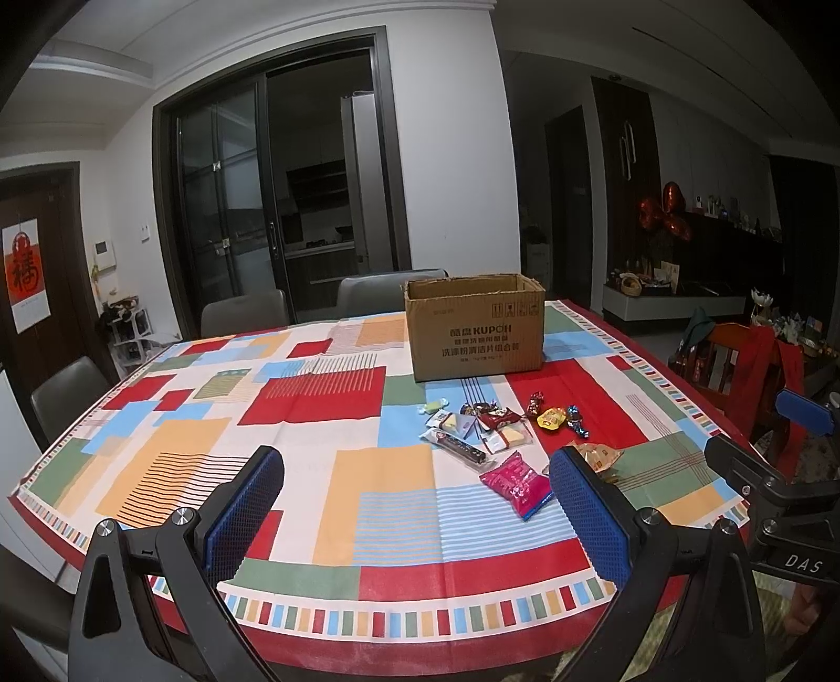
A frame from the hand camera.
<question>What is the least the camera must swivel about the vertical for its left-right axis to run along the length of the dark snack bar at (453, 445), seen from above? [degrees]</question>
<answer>43 degrees</answer>
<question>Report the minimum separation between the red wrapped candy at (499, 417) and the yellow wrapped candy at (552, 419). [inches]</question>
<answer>0.9 in</answer>
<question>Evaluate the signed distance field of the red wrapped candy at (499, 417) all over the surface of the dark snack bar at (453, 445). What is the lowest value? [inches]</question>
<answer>2.0 in</answer>
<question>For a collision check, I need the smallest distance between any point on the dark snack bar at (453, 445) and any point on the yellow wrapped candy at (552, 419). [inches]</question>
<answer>3.9 in</answer>
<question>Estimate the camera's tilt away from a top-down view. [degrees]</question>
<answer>68 degrees</answer>
